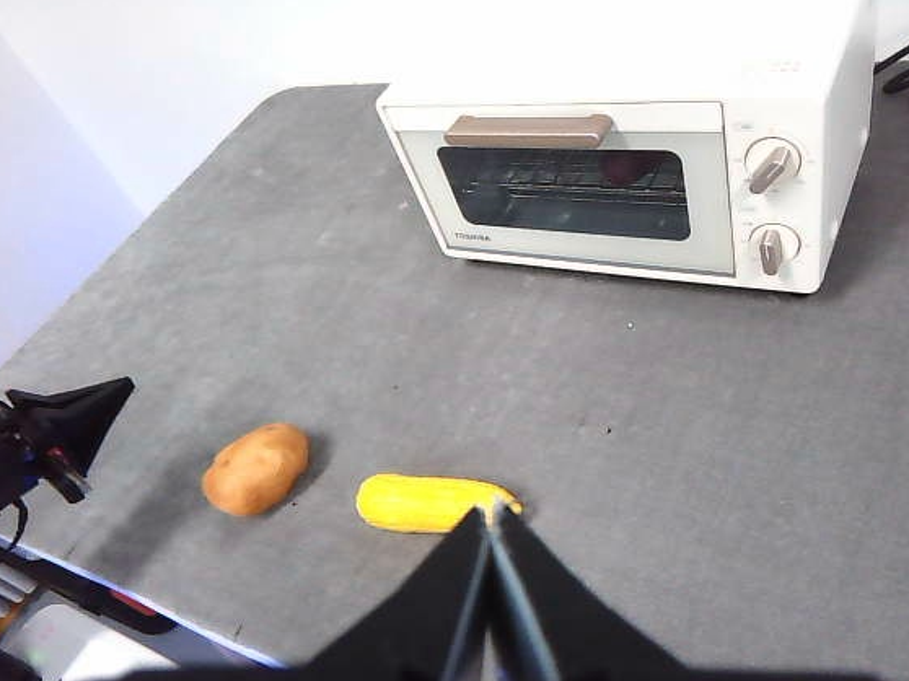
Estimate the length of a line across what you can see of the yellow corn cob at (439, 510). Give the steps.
Physical size ≈ 4.0 cm
Opposite edges: (438, 531), (441, 478)
Apparent size = √((441 - 438)² + (531 - 478)²) = 53 px
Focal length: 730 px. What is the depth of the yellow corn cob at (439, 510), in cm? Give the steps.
Distance from the camera = focal length · physical size / apparent size = 730 · 4.0 / 53 = 55.1 cm
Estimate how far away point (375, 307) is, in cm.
76.7
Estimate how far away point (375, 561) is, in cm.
57.5
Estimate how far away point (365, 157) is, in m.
0.961
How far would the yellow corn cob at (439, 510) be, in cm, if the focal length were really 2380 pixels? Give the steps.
Distance from the camera = focal length · physical size / apparent size = 2380 · 4.0 / 53 = 179.6 cm
